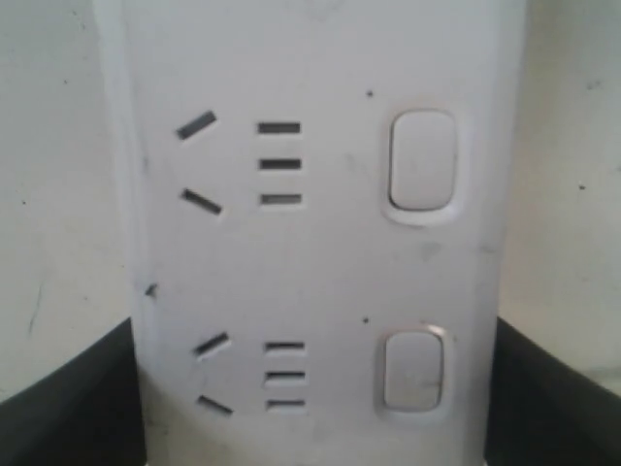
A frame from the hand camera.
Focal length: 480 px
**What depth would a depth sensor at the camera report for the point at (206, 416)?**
Somewhere near 3.5in.

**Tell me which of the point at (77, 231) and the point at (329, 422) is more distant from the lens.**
I'd go with the point at (77, 231).

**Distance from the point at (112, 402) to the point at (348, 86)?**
2.6in

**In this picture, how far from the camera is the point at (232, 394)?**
3.4in, roughly.

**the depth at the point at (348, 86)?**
2.9in or so.

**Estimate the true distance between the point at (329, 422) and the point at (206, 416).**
It's about 0.9in.

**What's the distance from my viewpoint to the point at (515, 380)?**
Its depth is about 3.4in.

